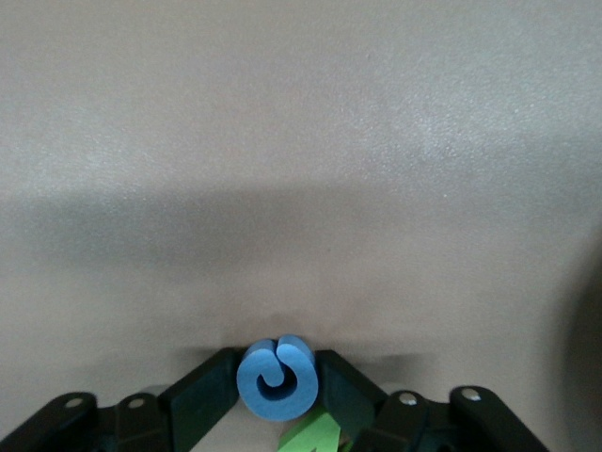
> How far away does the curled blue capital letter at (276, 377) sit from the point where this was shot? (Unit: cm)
The camera is 13.6 centimetres from the curled blue capital letter at (276, 377).
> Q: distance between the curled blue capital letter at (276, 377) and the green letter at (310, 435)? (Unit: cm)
roughly 2.9 centimetres
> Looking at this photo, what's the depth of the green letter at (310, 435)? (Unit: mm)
I'd say 142 millimetres.
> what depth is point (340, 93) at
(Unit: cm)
Estimated at 13.2 centimetres.
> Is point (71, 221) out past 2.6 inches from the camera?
yes
